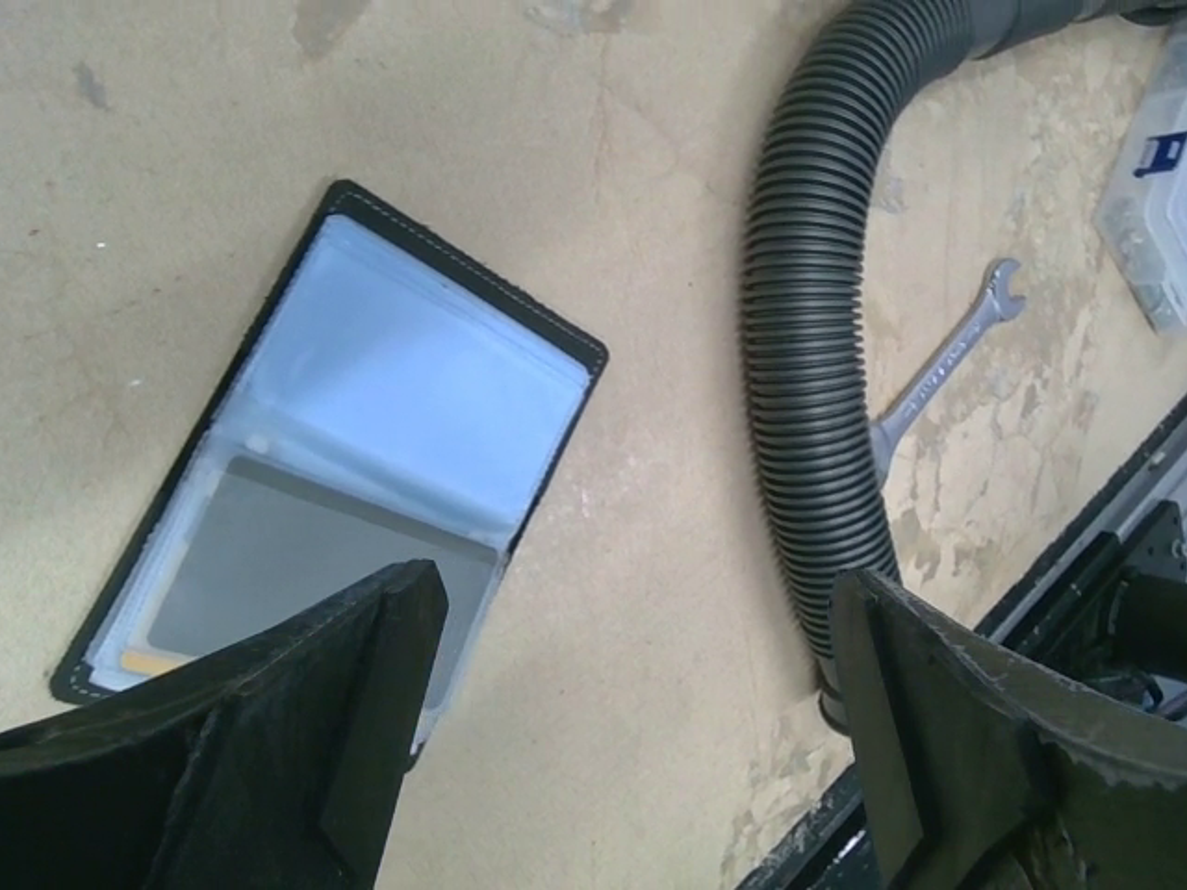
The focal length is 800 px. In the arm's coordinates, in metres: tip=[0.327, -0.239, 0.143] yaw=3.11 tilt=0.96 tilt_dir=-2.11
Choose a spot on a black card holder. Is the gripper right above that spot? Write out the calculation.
Black card holder: at (379, 438)
Going straight down, the gripper lands at: (422, 510)
Error right in the picture ≈ -0.013 m
Error up in the picture ≈ 0.022 m
Picture right, in the arm's axes = (cos(yaw), sin(yaw)) = (cos(3.11), sin(3.11)) = (-1.000, 0.032)
Picture up, in the arm's axes = (-sin(yaw), cos(yaw)) = (-0.032, -1.000)
Move = error right × picture right + error up × picture up = -0.013 × (-1.000, 0.032) + 0.022 × (-0.032, -1.000) = (0.012, -0.022) m
New position = tip + move = (0.327, -0.239) + (0.012, -0.022) = (0.339, -0.261) m
Length of the move = √(0.012² + (-0.022)²) = 0.025 m
Lined up (within 0.02 m)? 0.025 ≥ 0.02, so no
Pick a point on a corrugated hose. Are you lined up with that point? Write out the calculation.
Corrugated hose: at (805, 369)
Going straight down, the gripper lands at: (422, 510)
Error right in the picture ≈ 0.141 m
Error up in the picture ≈ 0.047 m
Picture right, in the arm's axes = (cos(yaw), sin(yaw)) = (cos(3.11), sin(3.11)) = (-1.000, 0.032)
Picture up, in the arm's axes = (-sin(yaw), cos(yaw)) = (-0.032, -1.000)
Move = error right × picture right + error up × picture up = 0.141 × (-1.000, 0.032) + 0.047 × (-0.032, -1.000) = (-0.143, -0.042) m
New position = tip + move = (0.327, -0.239) + (-0.143, -0.042) = (0.184, -0.281) m
Length of the move = √((-0.143)² + (-0.042)²) = 0.149 m
Lined up (within 0.02 m)? 0.149 ≥ 0.02, so no
